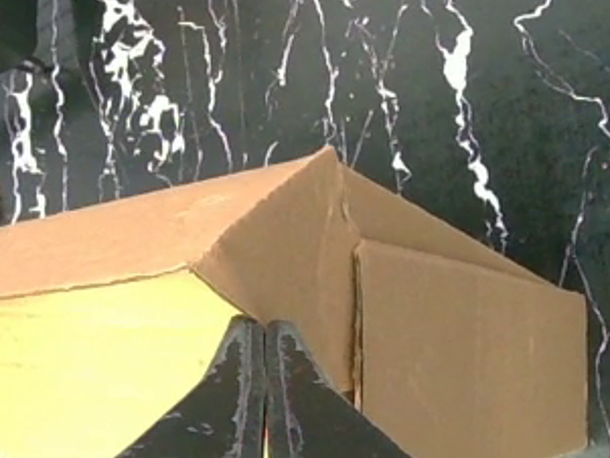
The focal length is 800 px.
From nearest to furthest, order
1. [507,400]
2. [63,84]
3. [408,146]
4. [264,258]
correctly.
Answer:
1. [264,258]
2. [507,400]
3. [408,146]
4. [63,84]

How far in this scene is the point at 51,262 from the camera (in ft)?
0.59

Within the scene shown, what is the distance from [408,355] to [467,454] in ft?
0.15

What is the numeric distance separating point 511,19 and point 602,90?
0.178 ft

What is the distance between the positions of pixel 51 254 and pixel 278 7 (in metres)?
0.28

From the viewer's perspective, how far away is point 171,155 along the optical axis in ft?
1.52

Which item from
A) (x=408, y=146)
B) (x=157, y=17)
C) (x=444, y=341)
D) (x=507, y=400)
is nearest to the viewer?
(x=444, y=341)

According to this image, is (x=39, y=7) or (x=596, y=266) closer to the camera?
(x=596, y=266)

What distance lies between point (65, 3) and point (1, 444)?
37.2cm

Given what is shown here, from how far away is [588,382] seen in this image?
1.046 feet

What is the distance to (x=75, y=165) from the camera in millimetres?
514

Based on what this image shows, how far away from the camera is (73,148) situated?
51.6 cm

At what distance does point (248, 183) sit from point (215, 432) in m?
0.08

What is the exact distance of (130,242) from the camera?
0.17 meters

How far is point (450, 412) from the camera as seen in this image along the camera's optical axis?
21.3 centimetres

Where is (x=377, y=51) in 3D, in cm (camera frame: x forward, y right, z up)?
(39.3, 3.6, 8.7)

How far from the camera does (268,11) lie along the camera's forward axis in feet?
1.43

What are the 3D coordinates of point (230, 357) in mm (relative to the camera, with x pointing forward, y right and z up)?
(120, -11, -20)

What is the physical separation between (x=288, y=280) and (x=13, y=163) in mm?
448

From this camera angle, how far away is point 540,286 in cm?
27.8

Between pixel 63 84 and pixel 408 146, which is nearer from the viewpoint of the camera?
pixel 408 146

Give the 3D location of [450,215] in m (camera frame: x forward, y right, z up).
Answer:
(0.361, 0.065, 0.006)

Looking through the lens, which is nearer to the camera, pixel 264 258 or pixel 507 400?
pixel 264 258
